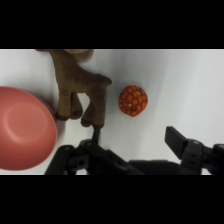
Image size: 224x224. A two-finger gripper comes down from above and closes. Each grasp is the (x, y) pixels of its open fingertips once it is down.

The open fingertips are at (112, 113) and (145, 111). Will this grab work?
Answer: No

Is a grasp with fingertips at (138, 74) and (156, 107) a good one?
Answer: No

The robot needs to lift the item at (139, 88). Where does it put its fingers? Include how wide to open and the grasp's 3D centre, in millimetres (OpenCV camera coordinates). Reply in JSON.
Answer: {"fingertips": [[128, 83], [136, 116]], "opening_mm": 81, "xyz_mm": [47, -30, 277]}

